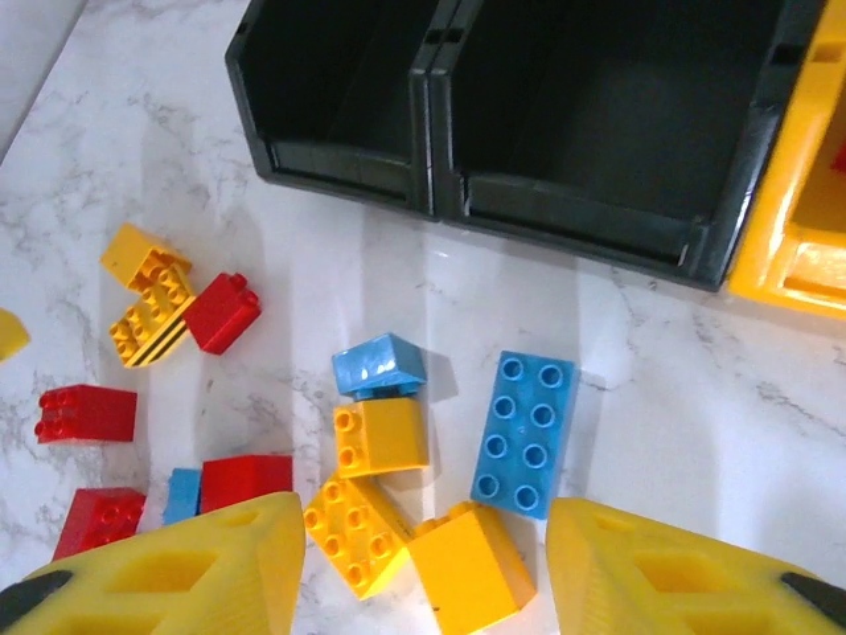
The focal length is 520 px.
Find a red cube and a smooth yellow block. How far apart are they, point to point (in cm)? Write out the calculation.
Red cube: pixel (235, 479), depth ~ 24.6 cm
Smooth yellow block: pixel (473, 574), depth ~ 19.1 cm
Offset across the image ~ 10.9 cm
Depth offset = 24.6 - 19.1 = 5.5 cm
Total distance = sqrt(offset across the image**2 + depth offset**2) = sqrt(10.9**2 + 5.5**2) = 12.2 cm
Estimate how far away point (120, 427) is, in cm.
31.8
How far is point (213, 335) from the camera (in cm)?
29.8
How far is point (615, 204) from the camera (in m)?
0.194
